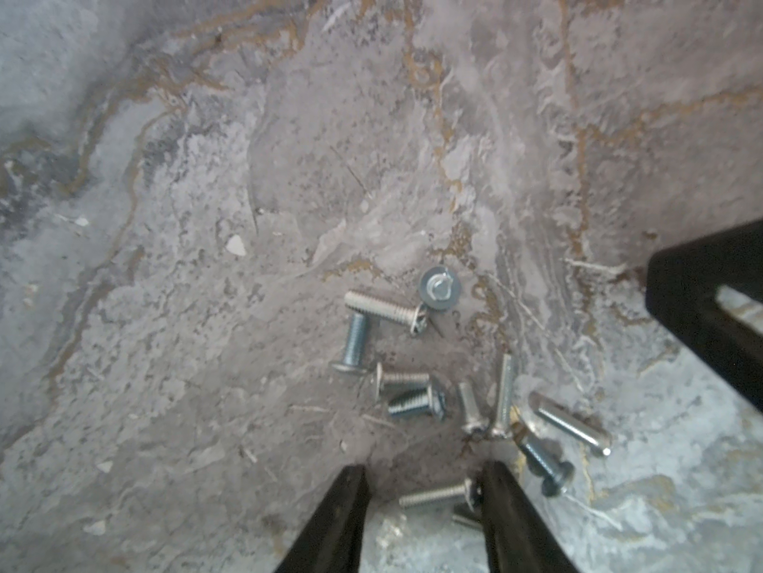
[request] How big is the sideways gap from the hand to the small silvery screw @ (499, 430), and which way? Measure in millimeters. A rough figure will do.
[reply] right 22
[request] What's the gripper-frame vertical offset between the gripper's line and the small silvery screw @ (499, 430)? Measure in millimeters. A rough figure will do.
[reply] up 14
